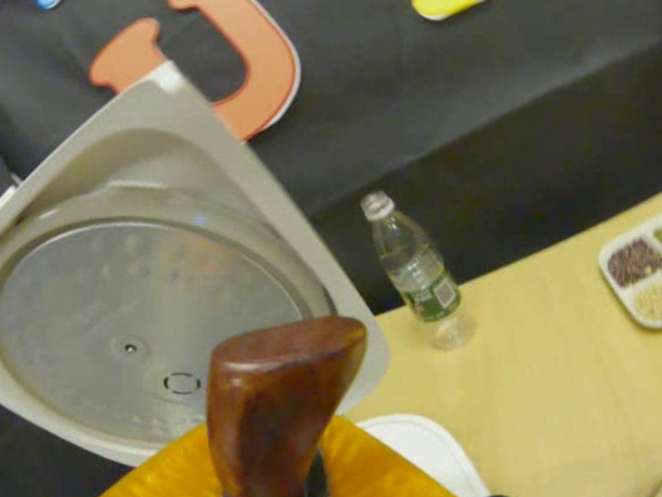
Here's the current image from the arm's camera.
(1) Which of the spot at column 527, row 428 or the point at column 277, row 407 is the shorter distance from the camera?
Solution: The point at column 277, row 407.
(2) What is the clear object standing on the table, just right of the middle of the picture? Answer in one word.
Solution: Bottle
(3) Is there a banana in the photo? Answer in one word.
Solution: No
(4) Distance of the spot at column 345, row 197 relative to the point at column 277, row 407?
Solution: 0.505 m.
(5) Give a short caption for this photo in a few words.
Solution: Tabletop items against a black cloth
